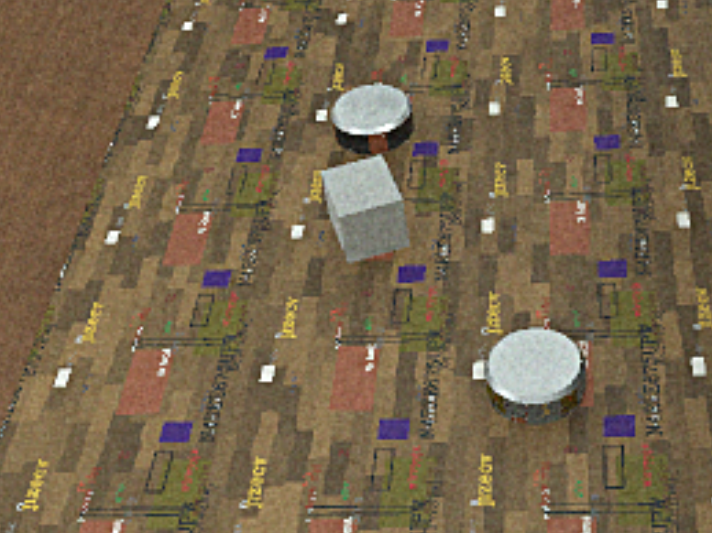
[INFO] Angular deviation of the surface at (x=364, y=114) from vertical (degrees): 89
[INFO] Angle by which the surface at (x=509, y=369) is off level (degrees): 0
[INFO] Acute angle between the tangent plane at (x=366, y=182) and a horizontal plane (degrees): 0
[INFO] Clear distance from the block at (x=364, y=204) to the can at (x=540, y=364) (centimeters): 18.0
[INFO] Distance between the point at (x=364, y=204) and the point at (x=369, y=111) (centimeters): 17.8
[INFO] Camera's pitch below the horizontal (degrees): 43
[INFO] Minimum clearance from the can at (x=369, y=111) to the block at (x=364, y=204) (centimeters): 7.2
